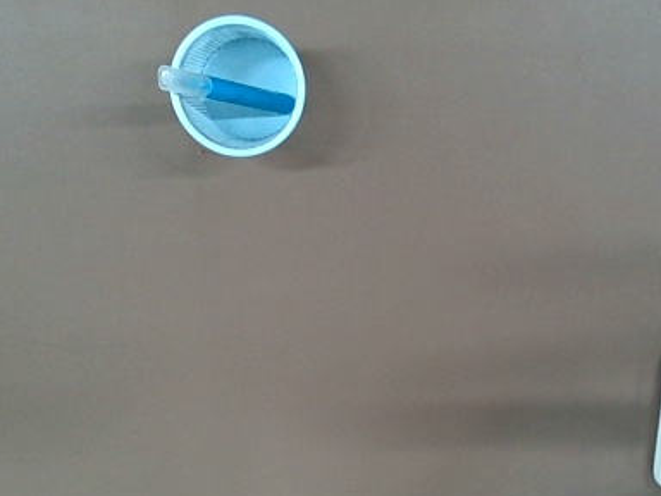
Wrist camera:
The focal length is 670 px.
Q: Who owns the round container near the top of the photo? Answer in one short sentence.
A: The photo can't show who owns it, so I can't tell.
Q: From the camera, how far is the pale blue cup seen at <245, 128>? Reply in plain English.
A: I'd say 554mm.
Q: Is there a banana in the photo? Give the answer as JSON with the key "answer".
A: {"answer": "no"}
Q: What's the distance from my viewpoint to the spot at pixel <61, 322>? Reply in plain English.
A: 592mm.
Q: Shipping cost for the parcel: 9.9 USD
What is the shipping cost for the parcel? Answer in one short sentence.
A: The shipping cost is 9.9 USD.
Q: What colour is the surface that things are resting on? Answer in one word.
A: Brown
